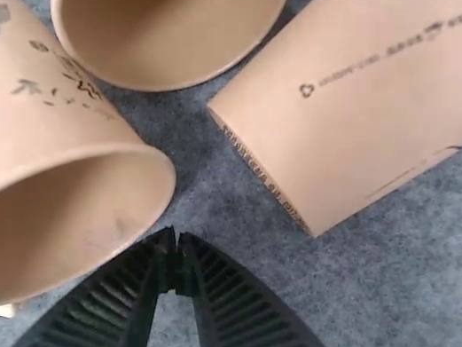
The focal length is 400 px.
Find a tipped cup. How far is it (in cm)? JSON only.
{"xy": [28, 197], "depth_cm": 15.2}
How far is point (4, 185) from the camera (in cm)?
8.3
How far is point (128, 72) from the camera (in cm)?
14.9
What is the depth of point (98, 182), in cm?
15.5
